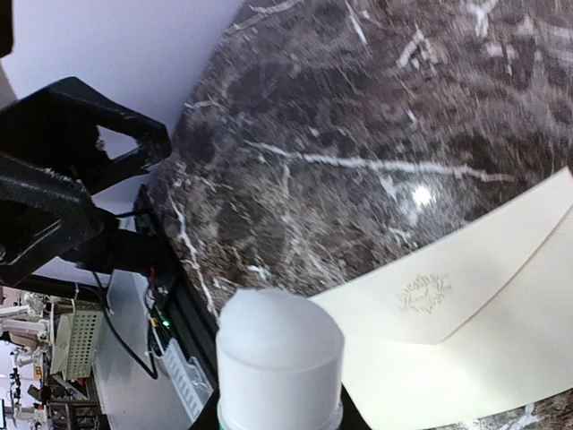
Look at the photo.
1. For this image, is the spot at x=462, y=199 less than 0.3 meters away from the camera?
yes
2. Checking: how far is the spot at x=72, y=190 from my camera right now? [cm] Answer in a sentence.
From the viewpoint of this photo, the spot at x=72, y=190 is 7.7 centimeters away.
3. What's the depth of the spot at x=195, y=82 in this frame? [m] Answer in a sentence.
The distance between the lens and the spot at x=195, y=82 is 0.544 meters.
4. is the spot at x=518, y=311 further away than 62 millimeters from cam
yes
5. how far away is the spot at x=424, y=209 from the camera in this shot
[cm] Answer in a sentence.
The spot at x=424, y=209 is at a depth of 18.1 centimeters.
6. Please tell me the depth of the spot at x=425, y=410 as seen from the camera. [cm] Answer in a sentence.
Relative to the camera, the spot at x=425, y=410 sits at a depth of 14.3 centimeters.
